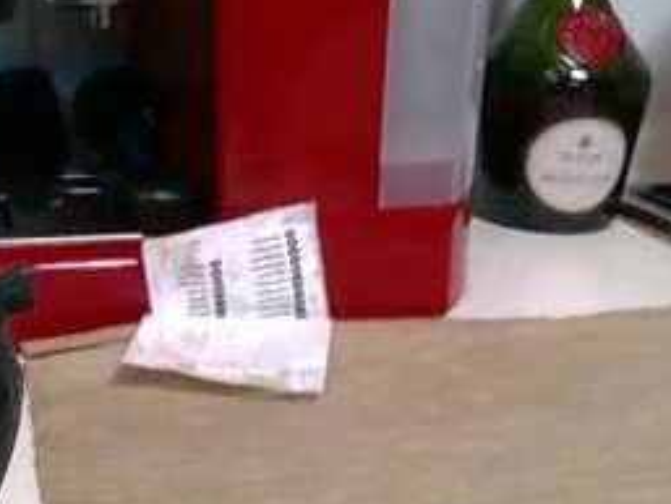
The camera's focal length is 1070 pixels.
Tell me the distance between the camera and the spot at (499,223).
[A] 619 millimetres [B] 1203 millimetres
[A] 619 millimetres
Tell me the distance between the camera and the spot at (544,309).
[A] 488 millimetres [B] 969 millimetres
[A] 488 millimetres
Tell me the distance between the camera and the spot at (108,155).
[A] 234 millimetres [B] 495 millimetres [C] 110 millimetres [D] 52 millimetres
[B] 495 millimetres
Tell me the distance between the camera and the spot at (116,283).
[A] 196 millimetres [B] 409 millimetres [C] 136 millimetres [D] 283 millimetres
[B] 409 millimetres
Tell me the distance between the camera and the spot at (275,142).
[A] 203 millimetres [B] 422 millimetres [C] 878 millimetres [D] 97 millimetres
[B] 422 millimetres
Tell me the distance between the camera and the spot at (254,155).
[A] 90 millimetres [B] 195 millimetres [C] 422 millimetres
[C] 422 millimetres
